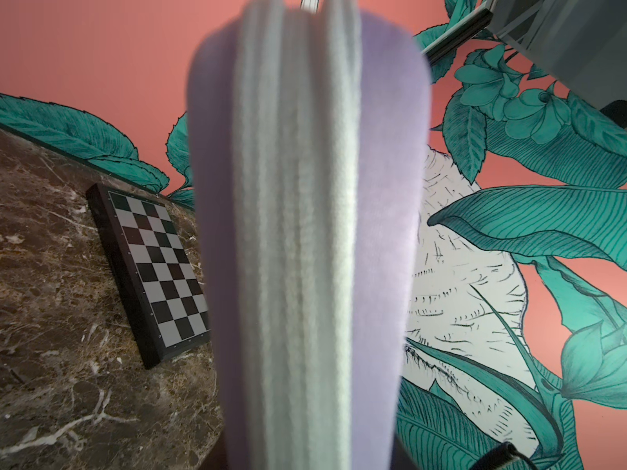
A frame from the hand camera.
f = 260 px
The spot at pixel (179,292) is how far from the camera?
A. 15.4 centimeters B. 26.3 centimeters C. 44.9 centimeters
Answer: C. 44.9 centimeters
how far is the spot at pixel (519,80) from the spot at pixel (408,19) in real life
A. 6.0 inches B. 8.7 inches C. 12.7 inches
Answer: C. 12.7 inches
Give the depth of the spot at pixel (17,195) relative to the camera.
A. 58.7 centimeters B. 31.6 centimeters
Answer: B. 31.6 centimeters
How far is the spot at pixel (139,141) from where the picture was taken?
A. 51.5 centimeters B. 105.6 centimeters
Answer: A. 51.5 centimeters
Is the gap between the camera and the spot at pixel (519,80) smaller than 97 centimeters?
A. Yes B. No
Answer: A. Yes
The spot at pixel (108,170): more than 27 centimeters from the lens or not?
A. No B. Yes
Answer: B. Yes
